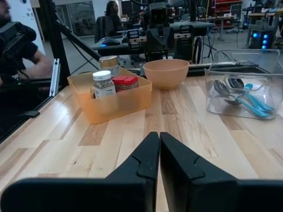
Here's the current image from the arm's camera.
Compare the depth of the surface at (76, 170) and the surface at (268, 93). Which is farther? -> The surface at (268, 93).
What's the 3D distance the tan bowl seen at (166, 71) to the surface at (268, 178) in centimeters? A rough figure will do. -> 37 cm.
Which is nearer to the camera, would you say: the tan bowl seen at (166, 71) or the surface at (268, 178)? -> The surface at (268, 178).
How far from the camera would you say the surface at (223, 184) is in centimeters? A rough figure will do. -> 4 cm.
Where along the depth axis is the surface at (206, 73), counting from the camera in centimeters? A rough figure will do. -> 44 cm.
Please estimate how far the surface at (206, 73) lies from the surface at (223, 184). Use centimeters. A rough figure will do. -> 43 cm.
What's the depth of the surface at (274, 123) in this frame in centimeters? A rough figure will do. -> 41 cm.
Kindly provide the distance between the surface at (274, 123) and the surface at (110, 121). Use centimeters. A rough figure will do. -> 37 cm.
